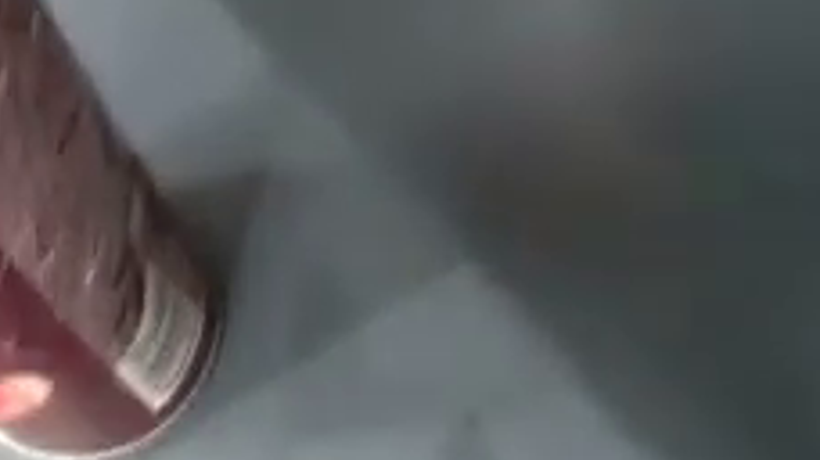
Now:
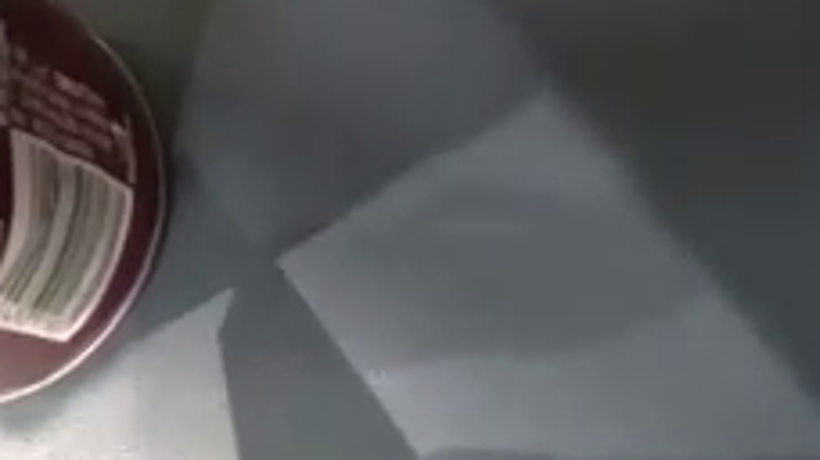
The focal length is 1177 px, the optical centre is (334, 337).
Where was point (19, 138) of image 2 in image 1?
[150, 267]
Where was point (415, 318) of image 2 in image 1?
[385, 405]
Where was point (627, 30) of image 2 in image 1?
[524, 221]
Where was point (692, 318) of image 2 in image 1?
[569, 402]
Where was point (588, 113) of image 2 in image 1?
[499, 273]
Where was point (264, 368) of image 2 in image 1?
[283, 440]
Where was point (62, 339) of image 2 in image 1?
[155, 406]
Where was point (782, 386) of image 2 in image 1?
[630, 445]
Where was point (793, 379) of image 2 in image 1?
[637, 440]
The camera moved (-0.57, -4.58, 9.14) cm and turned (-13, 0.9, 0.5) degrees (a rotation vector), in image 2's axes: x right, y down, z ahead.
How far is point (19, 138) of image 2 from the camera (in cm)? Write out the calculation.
Same point in image 1: (150, 267)
Lens distortion: small
With the camera's turn undone = (150, 267) rotated by (13, -0.9, -0.5) degrees = (121, -8)
Disparity in y = -8 - 138 = -146 px
Pixels from centre = -8 - 337 = -345 px
Depth = (focal length * move down - pixels from centre * move ahead) / disparity = (1177 * (-4.58) - (-345) * 9.14) / (-146) = (-5390.66 - (-3153.3)) / (-146) = -2237.36 / (-146) = 15.3 cm
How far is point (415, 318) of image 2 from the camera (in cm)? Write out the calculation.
Same point in image 1: (385, 405)
Lens distortion: small
With the camera's turn undone = (385, 405) rotated by (13, -0.9, -0.5) degrees = (366, 136)
Disparity in y = 136 - 318 = -182 px
Pixels from centre = 136 - 337 = -201 px
Depth = (focal length * move down - pixels from centre * move ahead) / disparity = (1177 * (-4.58) - (-201) * 9.14) / (-182) = (-5390.66 - (-1837.14)) / (-182) = -3553.52 / (-182) = 19.5 cm
